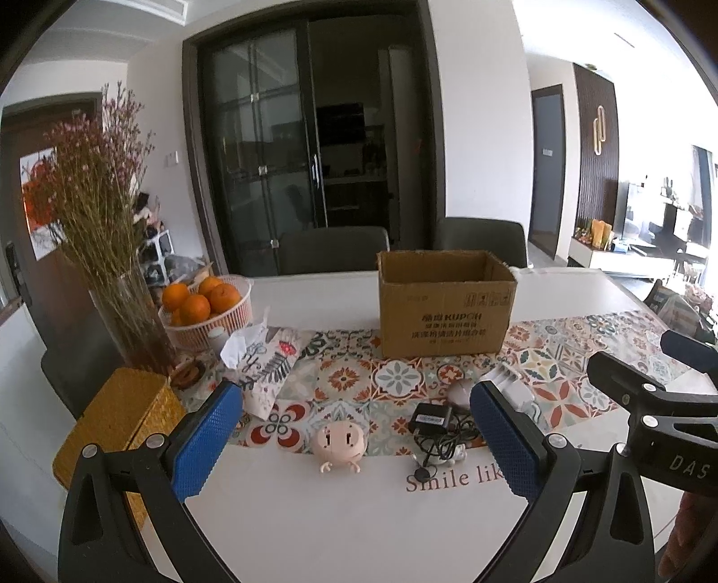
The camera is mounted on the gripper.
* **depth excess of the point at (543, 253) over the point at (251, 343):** 239.3 centimetres.
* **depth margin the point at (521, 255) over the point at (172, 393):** 56.2 centimetres.
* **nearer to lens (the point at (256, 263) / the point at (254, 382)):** The point at (254, 382).
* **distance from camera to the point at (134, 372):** 35.1 centimetres.
